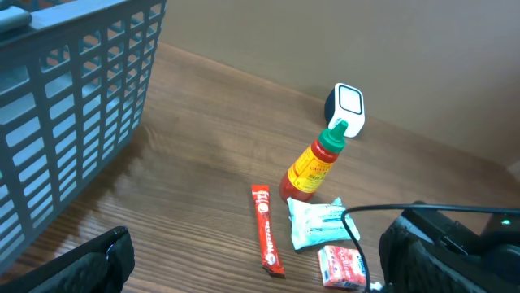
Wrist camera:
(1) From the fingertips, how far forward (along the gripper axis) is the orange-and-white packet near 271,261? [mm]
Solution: 199 mm
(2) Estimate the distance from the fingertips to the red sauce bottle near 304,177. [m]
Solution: 0.351 m
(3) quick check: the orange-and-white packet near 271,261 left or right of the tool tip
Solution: Right
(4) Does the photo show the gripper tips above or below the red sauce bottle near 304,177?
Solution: Below
